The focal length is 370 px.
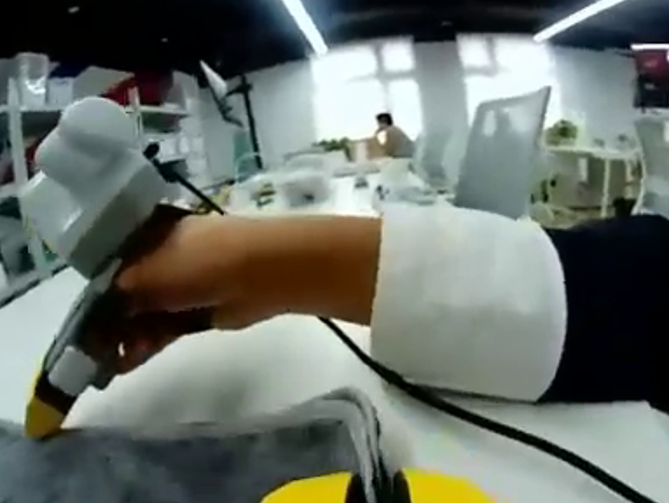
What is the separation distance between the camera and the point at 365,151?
4.003 m

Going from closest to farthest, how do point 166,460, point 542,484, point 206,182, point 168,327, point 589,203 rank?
point 542,484 → point 166,460 → point 168,327 → point 589,203 → point 206,182

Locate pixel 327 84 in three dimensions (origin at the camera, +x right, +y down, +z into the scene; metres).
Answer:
(-0.150, -2.528, 5.214)

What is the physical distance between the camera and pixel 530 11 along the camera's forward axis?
12.338 ft

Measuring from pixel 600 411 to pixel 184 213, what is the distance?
242 mm

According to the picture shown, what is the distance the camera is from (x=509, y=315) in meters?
0.152

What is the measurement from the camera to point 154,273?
0.547ft

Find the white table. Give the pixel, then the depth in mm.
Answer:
(573, 502), 92 mm

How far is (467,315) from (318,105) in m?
5.592

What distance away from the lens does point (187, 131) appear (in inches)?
181.99

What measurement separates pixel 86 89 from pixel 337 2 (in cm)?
300.2

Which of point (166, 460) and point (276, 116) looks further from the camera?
point (276, 116)

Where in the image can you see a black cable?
[502,428]

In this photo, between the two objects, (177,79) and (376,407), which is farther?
(177,79)

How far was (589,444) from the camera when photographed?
116 millimetres

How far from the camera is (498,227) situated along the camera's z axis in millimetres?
173

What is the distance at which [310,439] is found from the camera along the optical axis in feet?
0.499

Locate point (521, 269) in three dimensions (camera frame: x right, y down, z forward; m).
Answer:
(0.087, 0.006, 0.158)

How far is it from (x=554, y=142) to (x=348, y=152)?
2.750 m
